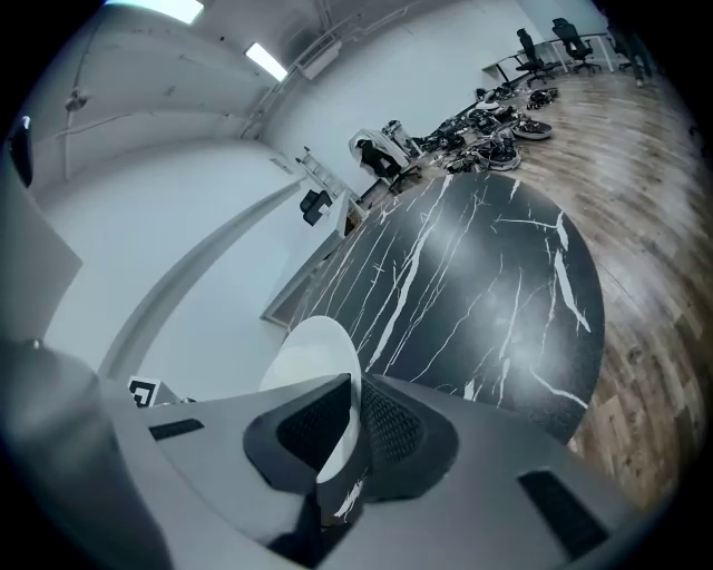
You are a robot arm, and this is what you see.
I'd like the distance from the camera to the spot at pixel (445,226). (in centimetres) Roughly is fine.
27

What's the range from the camera to the spot at pixel (491,155), in centimetres? Roughly is fine.
108

Estimate depth: the spot at pixel (513,282). (in centimetres) Roughly is fine.
15

Say the depth of the spot at pixel (275,306). (in centimetres) Roughly is fine.
116

